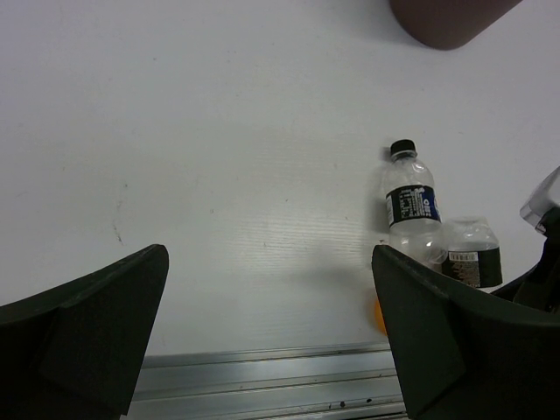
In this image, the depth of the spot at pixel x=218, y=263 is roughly 35.9 cm.
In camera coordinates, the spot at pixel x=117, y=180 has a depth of 35.0 cm.
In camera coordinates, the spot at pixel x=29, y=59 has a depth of 35.1 cm.
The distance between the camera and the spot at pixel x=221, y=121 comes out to 39.1 cm.
